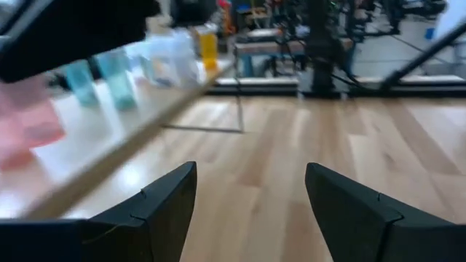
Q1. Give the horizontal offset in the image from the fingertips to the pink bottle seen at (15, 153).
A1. 17.3 centimeters left

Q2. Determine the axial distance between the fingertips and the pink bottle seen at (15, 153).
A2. ~6.1 centimeters

